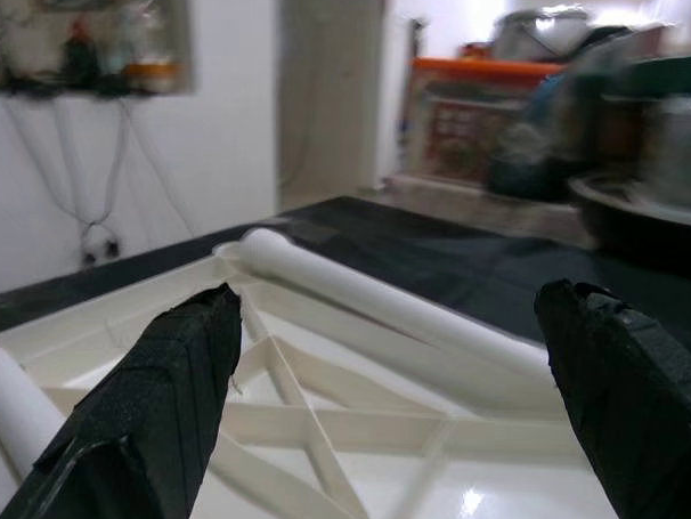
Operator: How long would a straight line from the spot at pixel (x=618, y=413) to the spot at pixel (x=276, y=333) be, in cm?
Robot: about 35.0 cm
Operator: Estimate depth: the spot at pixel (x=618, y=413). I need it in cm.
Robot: about 7.4 cm
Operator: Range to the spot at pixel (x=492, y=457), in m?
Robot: about 0.289 m
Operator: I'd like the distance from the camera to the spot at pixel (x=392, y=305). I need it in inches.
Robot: about 15.1 in
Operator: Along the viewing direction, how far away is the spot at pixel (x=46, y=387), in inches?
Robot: about 12.8 in
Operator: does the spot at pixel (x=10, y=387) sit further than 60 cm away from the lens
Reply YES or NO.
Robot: NO
